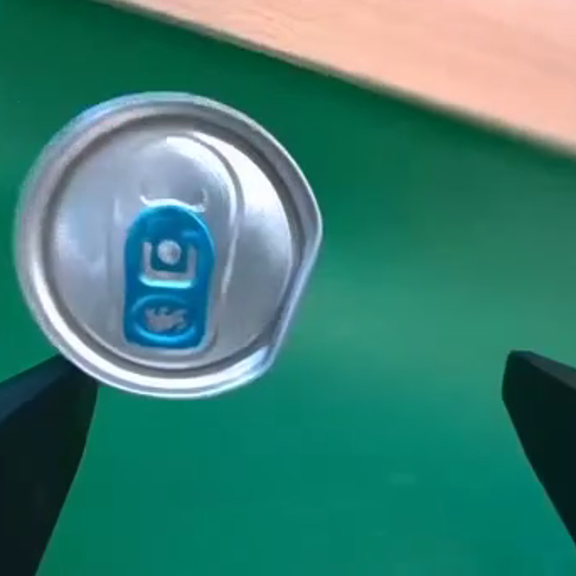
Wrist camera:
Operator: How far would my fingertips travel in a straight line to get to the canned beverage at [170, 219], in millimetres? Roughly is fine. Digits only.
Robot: 42
